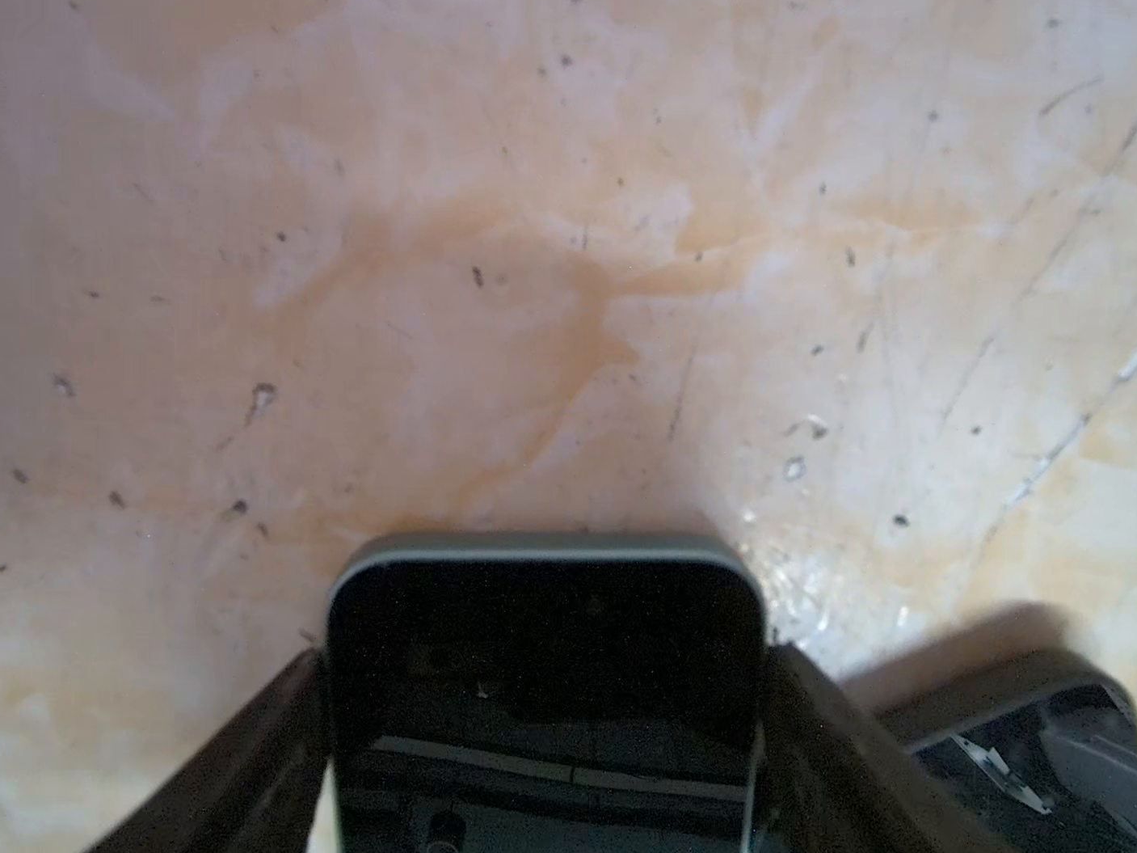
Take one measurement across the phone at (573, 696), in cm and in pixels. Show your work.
Actual size: about 7.2 cm
Endpoints: (329, 696), (759, 696)
Apparent size = 759 - 329 = 430 px
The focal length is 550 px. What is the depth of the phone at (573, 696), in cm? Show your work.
Depth = focal length * actual size / apparent size = 550 * 7.2 / 430 = 9.2 cm
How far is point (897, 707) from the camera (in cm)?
10.4
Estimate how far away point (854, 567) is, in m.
0.100
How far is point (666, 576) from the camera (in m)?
0.090
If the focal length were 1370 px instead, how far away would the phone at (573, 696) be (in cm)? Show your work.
Depth = focal length * actual size / apparent size = 1370 * 7.2 / 430 = 22.9 cm
